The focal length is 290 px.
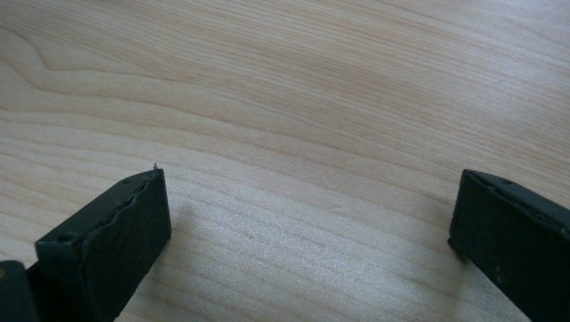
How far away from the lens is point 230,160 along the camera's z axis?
4.29 inches

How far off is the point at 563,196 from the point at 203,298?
127mm

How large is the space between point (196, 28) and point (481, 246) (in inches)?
5.62

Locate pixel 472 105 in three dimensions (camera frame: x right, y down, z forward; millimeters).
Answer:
(77, -23, 120)

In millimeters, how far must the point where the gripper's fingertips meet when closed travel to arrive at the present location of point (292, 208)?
16

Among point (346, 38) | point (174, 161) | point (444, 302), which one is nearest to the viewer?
point (444, 302)

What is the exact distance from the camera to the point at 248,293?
8.9cm

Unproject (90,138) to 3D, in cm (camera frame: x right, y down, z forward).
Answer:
(-7.6, -0.9, 11.3)

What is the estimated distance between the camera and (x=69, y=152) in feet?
0.363

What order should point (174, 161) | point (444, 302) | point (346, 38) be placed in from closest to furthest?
point (444, 302) → point (174, 161) → point (346, 38)

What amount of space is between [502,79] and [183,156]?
0.137 m

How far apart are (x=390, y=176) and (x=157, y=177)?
77 millimetres

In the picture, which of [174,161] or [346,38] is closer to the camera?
[174,161]

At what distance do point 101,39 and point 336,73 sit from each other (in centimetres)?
11.2

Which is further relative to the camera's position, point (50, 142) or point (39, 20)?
point (39, 20)

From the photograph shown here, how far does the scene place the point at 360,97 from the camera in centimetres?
12.2

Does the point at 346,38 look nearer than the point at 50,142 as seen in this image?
No

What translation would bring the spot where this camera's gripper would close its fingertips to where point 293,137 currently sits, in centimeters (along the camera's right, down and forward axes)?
(-0.5, -1.6, 0.1)

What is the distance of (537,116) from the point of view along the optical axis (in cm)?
11.7

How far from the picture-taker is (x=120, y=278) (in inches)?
2.40

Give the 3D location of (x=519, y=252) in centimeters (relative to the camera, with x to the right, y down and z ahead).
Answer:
(5.2, 2.1, 6.5)

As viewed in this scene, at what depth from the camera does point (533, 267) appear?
6.2 cm

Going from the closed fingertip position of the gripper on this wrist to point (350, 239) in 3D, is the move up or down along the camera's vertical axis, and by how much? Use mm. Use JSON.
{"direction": "down", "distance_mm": 19}

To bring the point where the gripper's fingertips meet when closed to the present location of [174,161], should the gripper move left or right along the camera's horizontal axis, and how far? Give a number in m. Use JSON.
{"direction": "left", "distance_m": 0.050}

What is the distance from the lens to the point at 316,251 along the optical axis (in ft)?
0.310

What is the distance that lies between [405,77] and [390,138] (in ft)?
0.109

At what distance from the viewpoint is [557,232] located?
0.184 ft
